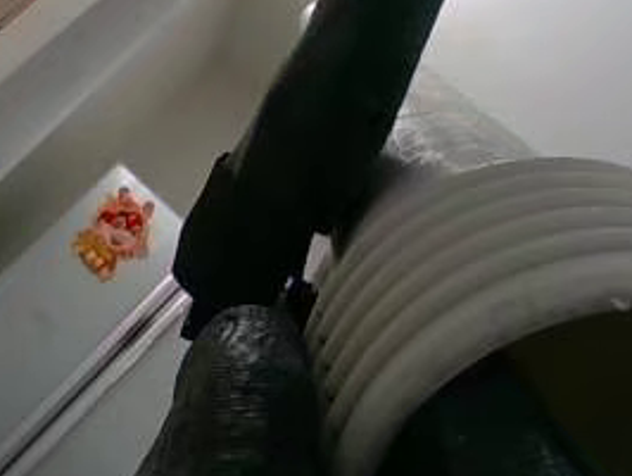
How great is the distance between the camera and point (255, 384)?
71mm

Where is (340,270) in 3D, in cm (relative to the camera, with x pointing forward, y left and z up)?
(8.5, -0.2, -0.3)

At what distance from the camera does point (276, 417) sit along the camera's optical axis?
0.068 m

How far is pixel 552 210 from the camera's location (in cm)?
7.9

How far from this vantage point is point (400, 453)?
6.8cm

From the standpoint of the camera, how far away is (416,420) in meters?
0.068

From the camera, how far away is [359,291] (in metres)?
0.081

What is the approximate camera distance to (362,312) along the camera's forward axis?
0.079 m

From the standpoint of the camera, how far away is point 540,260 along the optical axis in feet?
0.239

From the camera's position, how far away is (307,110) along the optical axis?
12.1 centimetres

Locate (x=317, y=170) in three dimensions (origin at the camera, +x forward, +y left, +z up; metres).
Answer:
(0.122, 0.000, 0.008)
